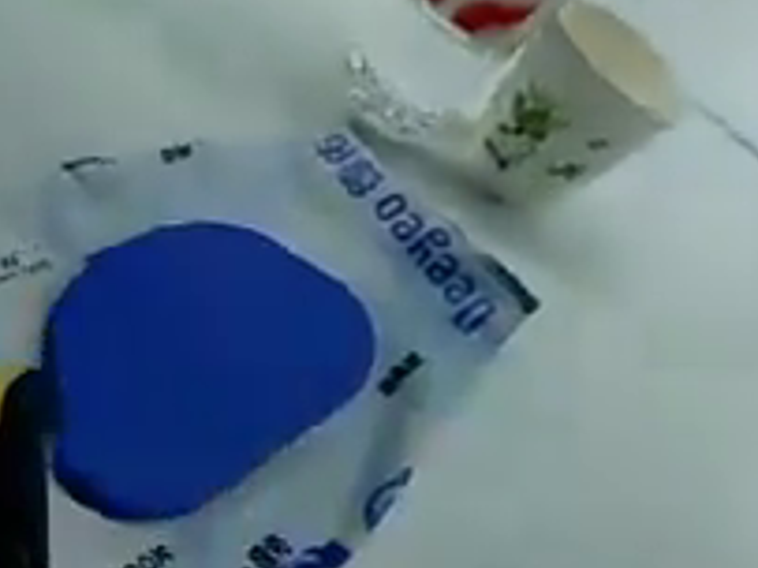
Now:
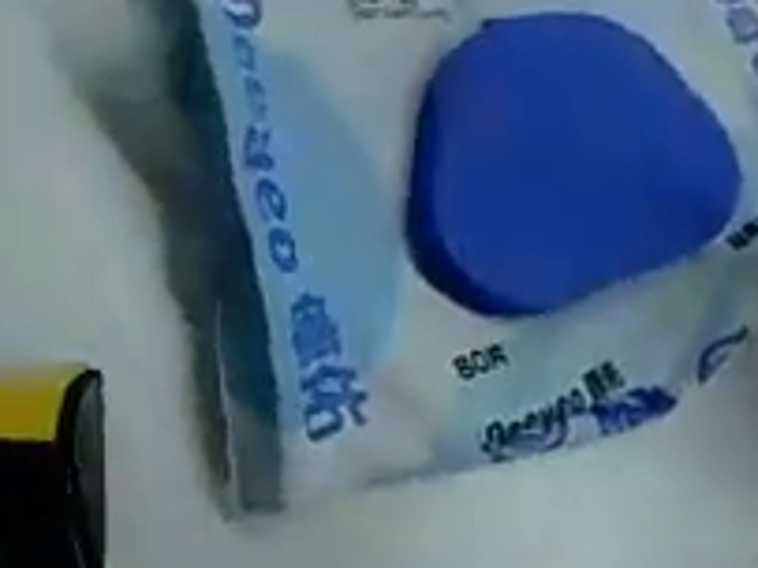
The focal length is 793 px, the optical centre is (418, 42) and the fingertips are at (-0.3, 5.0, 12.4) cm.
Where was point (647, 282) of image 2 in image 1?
[296, 452]
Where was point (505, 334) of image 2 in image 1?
[166, 534]
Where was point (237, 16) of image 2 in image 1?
out of view
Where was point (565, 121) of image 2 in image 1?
[178, 332]
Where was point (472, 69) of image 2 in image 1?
[82, 306]
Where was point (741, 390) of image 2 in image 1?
[415, 525]
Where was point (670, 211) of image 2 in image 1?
[304, 380]
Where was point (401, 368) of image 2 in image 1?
out of view
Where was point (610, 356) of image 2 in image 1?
[272, 529]
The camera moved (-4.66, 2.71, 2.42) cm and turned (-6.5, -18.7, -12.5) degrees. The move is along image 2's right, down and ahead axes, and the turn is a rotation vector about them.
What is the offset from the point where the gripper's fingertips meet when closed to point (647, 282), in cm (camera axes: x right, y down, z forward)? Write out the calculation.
In image 1: (296, 452)
Lens distortion: too large to triangulate
Estimated depth ≈ 19.1 cm
Right of the camera ≈ 5.9 cm
Down from the camera ≈ 6.1 cm
From the fingertips = (right, down, depth) − fingertips = (5.9, 6.1, 19.1) − (-0.3, 5.0, 12.4) = (6.2, 1.1, 6.7) cm
Between the fingers? no
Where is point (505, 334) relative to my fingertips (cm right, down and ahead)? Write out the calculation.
In image 1: (166, 534)
Lens distortion: too large to triangulate
Estimated depth ≈ 16.2 cm
Right of the camera ≈ 1.9 cm
Down from the camera ≈ 6.3 cm
From the fingertips = (right, down, depth) − fingertips = (1.9, 6.3, 16.2) − (-0.3, 5.0, 12.4) = (2.2, 1.3, 3.8) cm
Between the fingers? no
